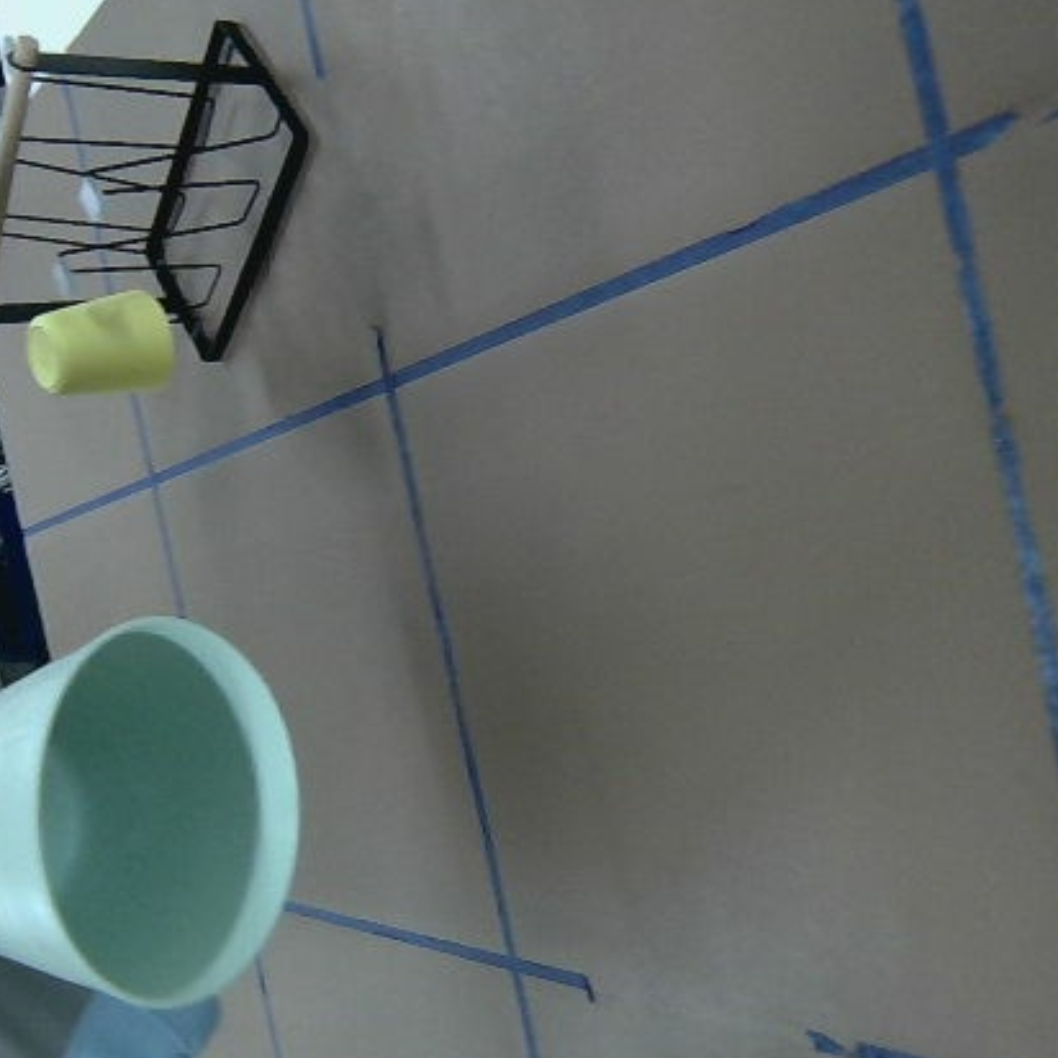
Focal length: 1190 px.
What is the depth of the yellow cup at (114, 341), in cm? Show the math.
Real span ≈ 10.0 cm
Endpoints: (29, 341), (173, 341)
Apparent span = 173 - 29 = 144 px
Distance = focal length × real span / apparent span = 1190 × 10.0 / 144 = 82.6 cm
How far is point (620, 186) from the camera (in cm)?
60.5
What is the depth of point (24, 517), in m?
1.44
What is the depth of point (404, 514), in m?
0.81
